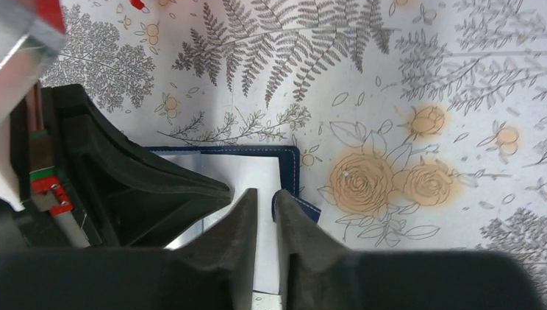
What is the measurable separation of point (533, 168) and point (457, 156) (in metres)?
0.04

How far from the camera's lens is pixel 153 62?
0.25m

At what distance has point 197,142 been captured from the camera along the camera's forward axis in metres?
0.24

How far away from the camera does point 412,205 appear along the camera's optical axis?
0.668 ft

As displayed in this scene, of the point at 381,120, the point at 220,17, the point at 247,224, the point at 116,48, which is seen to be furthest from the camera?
the point at 116,48

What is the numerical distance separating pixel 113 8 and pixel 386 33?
21.4 centimetres

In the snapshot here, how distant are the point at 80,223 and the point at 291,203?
9.0 centimetres

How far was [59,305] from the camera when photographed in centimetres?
3.0

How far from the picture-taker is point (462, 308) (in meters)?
0.03

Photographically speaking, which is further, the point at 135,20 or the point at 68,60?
the point at 68,60

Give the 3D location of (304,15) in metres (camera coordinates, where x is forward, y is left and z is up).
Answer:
(0.216, -0.021, 0.094)

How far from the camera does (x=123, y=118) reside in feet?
0.85

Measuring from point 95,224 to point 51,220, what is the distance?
0.02m

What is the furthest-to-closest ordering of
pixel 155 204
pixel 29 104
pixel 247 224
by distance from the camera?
1. pixel 155 204
2. pixel 29 104
3. pixel 247 224

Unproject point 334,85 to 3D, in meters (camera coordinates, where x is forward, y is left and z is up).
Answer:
(0.213, -0.040, 0.047)

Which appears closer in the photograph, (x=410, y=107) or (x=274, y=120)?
(x=410, y=107)

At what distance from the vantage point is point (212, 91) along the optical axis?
0.24 metres

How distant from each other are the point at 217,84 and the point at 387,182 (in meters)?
0.14

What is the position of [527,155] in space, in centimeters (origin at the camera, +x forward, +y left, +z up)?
(18.5, -14.8, 0.0)

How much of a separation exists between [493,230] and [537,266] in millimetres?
30

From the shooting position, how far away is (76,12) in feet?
0.88

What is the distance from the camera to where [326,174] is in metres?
0.22
